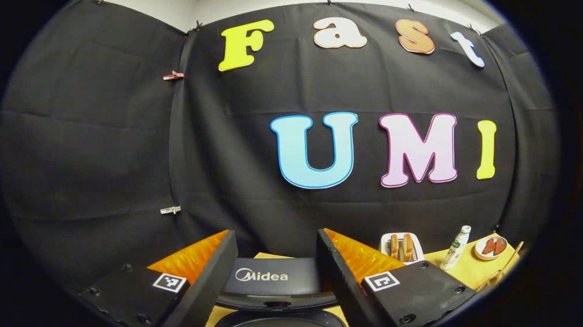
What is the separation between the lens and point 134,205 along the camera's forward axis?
54.5cm

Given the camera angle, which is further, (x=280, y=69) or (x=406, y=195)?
(x=280, y=69)

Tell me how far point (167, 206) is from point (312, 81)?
2.922 feet

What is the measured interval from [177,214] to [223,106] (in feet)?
2.04

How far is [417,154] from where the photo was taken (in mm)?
591

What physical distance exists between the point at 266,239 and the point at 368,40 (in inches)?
41.44

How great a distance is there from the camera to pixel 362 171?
645 millimetres

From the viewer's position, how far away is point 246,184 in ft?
2.35

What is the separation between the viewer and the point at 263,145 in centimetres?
71.9

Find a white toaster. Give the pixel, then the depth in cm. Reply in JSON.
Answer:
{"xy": [401, 248], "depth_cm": 42.9}

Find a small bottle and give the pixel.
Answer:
[455,248]

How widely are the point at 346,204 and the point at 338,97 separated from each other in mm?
450

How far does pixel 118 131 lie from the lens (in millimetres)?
484

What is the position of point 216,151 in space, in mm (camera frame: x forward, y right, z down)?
(724, -307, -52)

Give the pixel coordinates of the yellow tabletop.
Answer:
(467, 269)

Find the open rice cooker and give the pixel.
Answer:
[279, 314]

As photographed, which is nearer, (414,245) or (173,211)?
(414,245)

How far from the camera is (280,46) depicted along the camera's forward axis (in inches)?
26.93

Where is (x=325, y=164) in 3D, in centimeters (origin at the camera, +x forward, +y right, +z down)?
(67.3, 12.4, 0.6)

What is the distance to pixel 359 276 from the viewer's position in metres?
0.08

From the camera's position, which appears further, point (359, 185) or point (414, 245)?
point (359, 185)
